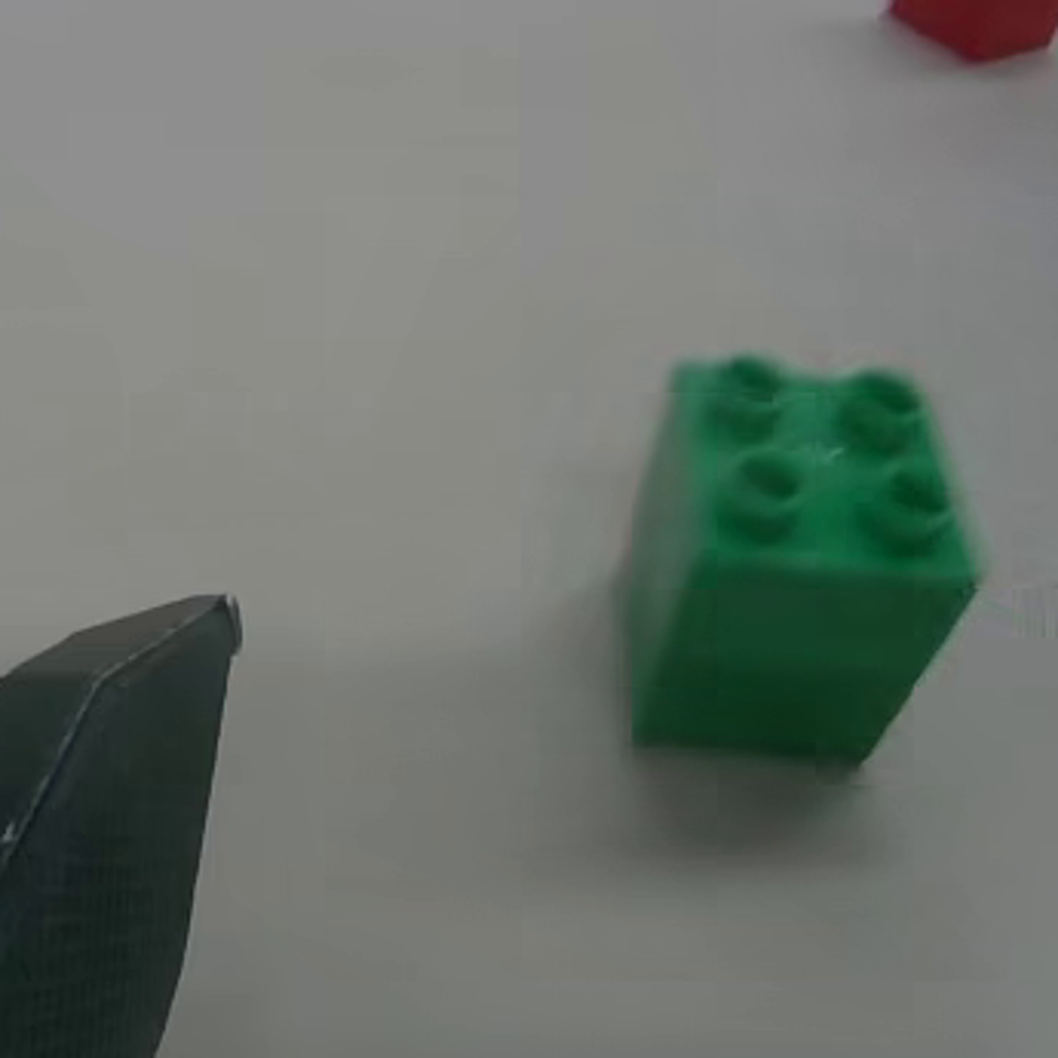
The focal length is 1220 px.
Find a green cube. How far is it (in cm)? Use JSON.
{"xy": [798, 578], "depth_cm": 12.0}
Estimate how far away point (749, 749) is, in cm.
13.7
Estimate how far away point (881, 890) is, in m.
0.125
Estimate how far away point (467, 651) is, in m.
0.142
